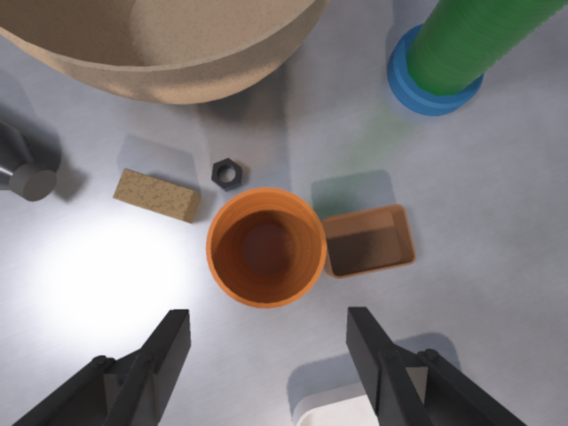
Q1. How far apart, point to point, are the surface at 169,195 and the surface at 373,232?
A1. 18.5 cm

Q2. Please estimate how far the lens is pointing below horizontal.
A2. 82°

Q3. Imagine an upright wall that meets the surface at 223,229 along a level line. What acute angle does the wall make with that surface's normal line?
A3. 83°

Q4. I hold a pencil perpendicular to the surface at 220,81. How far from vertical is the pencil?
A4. 80°

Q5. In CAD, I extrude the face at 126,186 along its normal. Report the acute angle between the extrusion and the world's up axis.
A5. 0°

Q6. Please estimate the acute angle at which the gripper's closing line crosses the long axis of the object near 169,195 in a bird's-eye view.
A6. 18°

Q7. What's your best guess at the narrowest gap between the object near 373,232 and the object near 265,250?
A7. 1.8 cm

